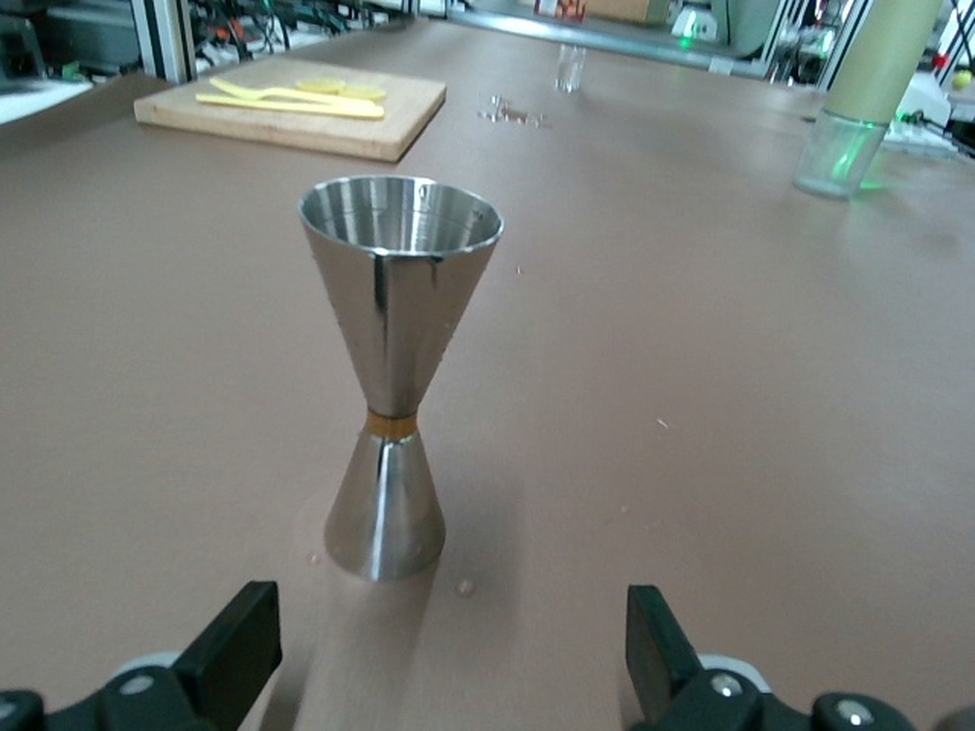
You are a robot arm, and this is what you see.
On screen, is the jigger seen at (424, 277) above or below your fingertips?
Above
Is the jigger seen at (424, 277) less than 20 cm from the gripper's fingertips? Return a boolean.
True
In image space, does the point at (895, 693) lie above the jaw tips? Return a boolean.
False
